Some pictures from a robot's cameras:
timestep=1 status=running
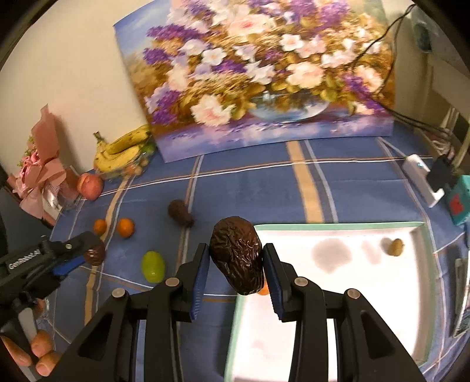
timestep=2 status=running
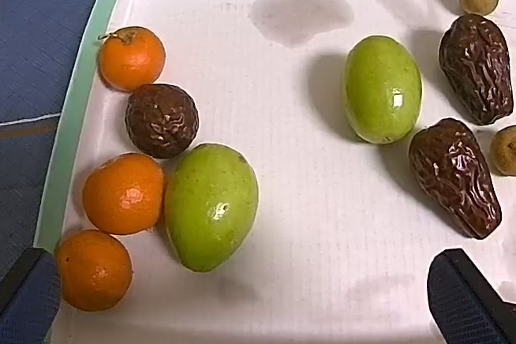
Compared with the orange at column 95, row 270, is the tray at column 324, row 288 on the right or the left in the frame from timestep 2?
right
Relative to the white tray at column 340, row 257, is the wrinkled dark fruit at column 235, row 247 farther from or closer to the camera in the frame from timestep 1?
closer
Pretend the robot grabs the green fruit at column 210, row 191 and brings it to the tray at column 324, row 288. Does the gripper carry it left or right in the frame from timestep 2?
right
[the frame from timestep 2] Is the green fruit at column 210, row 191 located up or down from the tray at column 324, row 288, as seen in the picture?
up
